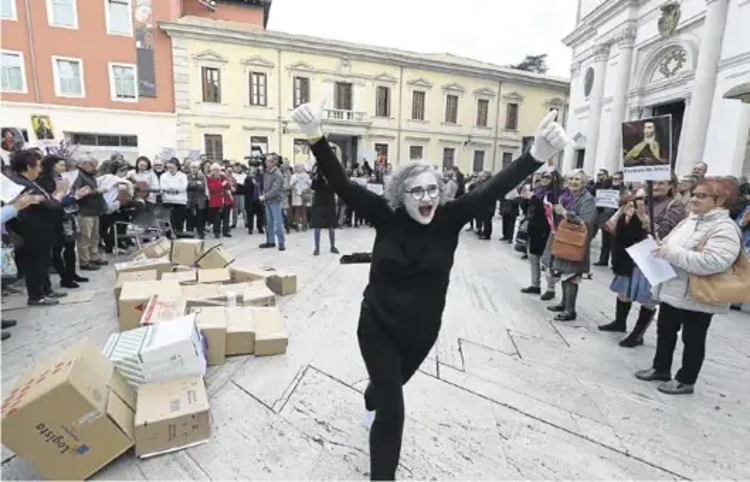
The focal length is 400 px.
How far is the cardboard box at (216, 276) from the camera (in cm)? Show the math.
Opposite edges: (197, 276), (230, 275)
Real size ≈ 39.2 cm
Apparent size = √((230 − 197)² + (276 − 275)²) = 33 px
Distance = focal length × real size ÷ apparent size = 400 × 39.2 ÷ 33 = 475.2 cm
